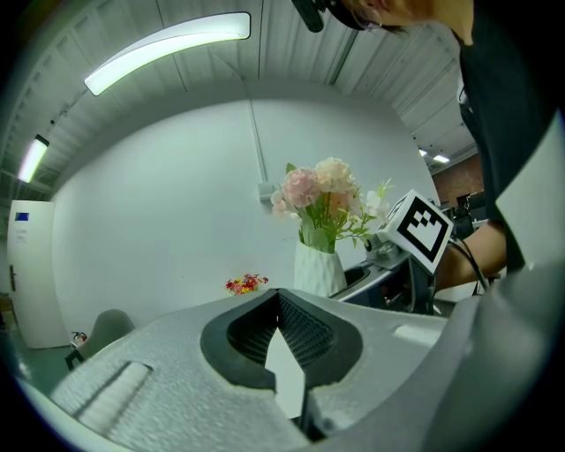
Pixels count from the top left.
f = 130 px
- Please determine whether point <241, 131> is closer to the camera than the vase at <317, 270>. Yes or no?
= No.
